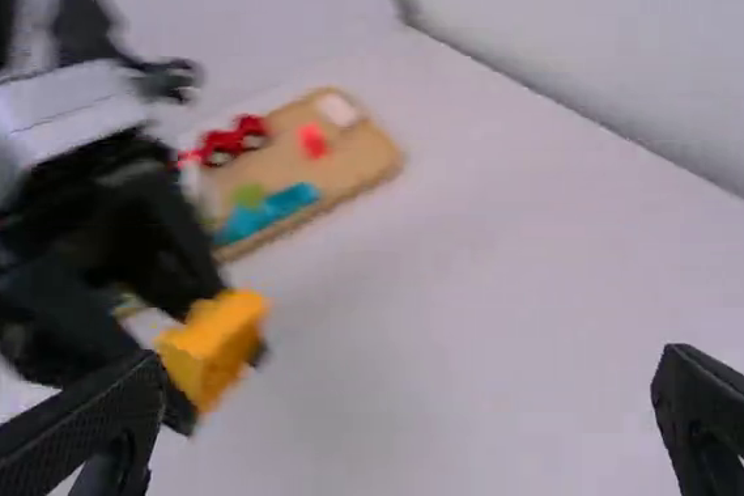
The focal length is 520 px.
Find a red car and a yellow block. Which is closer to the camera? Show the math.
Red car: pixel (220, 145), depth ≈ 67.0 cm
Yellow block: pixel (205, 352), depth ≈ 16.6 cm
Depths: 16.6 < 67.0
Closer: yellow block
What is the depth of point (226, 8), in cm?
77.0
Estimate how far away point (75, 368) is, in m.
0.192
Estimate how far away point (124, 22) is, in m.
0.721
